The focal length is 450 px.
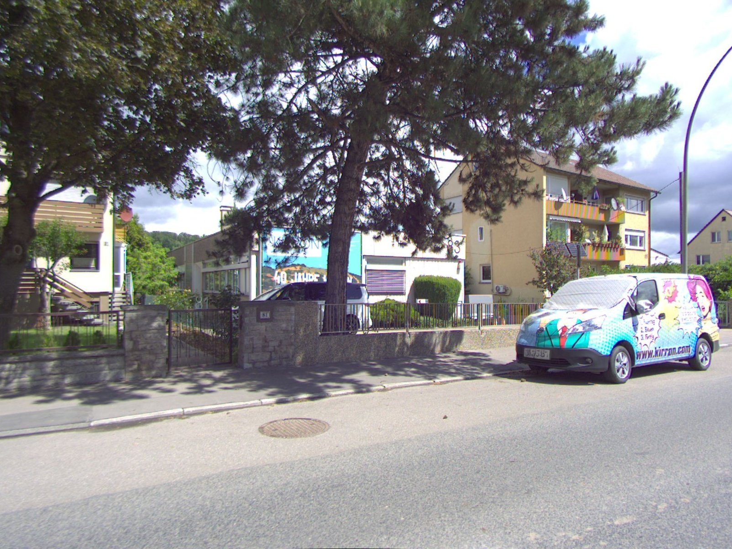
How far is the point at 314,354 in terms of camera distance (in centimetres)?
866

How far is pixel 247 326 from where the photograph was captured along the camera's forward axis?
7.95 metres

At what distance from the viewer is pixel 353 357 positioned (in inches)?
357

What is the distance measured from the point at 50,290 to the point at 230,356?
550 inches

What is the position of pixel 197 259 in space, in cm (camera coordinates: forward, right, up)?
(2872, -1087, 94)

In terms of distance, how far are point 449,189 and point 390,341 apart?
29.3 metres

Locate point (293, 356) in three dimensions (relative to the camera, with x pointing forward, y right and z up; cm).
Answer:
(845, -137, -149)

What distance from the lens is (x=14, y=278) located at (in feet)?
27.1

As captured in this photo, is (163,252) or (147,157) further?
(163,252)

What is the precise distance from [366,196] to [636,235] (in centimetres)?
3286

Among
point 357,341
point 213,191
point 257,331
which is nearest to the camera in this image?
point 257,331

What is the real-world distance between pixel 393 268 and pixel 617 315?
16.0m

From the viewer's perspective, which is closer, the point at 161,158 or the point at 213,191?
the point at 161,158

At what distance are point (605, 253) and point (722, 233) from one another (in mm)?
36279

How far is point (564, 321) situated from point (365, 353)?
3833mm

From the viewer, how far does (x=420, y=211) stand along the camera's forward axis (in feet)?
42.4

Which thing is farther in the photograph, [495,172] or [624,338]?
[495,172]

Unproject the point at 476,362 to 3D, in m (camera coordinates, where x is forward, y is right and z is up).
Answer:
(8.96, 2.18, -1.66)

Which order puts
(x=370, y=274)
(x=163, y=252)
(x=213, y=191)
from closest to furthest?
(x=213, y=191) < (x=370, y=274) < (x=163, y=252)

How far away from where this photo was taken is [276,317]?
8.24 metres

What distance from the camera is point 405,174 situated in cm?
1164

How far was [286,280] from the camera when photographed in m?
20.0

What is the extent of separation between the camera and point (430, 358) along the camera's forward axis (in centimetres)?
915
